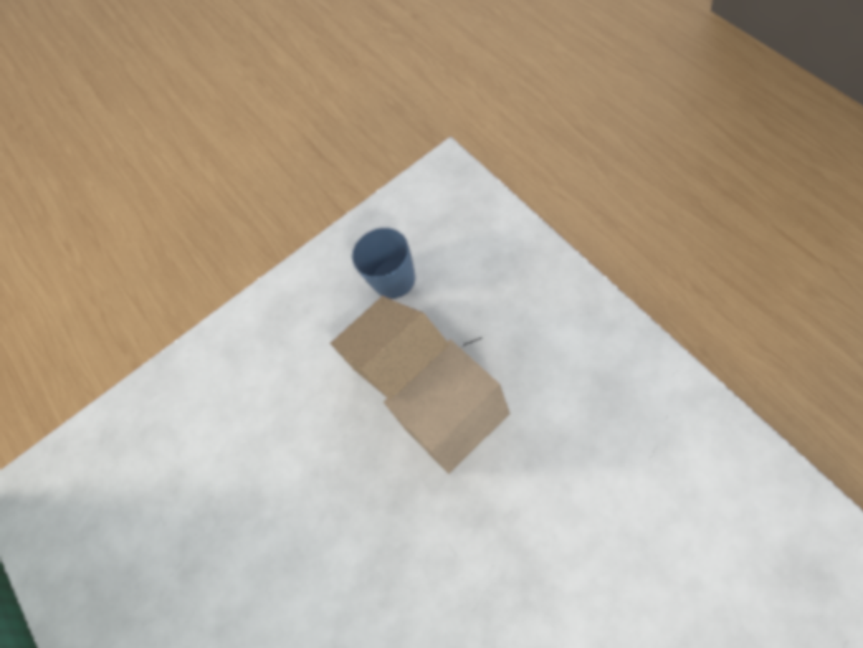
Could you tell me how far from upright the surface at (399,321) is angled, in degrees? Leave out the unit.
48
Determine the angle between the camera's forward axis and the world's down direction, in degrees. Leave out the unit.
29
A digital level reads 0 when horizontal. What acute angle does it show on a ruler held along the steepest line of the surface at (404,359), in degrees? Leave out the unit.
48
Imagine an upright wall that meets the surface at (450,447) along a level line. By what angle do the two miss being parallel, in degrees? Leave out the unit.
0
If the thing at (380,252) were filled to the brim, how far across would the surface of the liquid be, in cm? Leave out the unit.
6.6
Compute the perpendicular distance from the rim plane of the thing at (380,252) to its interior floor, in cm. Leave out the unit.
5.9
